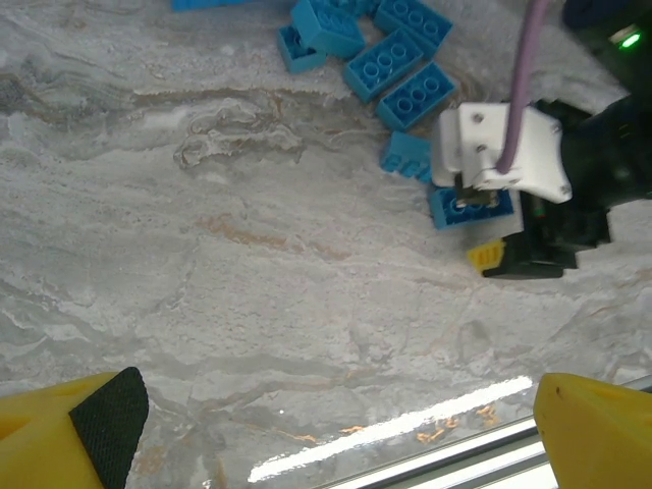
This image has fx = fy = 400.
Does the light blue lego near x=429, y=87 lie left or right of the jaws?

right

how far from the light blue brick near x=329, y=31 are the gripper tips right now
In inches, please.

11.8

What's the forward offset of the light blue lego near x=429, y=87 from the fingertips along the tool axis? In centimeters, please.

30.6

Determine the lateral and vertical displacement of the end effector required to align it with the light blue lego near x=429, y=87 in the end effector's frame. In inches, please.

right by 3.2, up by 1.8

